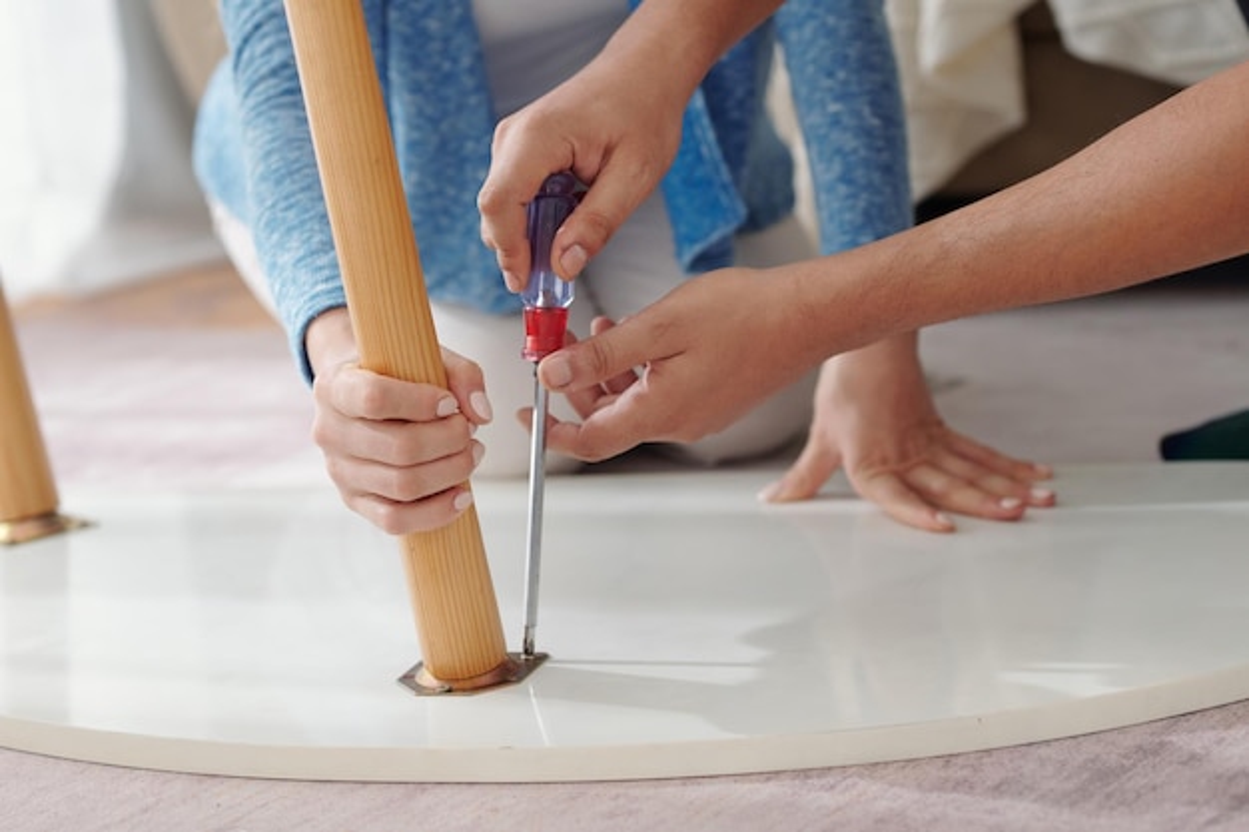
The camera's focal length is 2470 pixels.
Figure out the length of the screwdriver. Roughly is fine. 23 cm
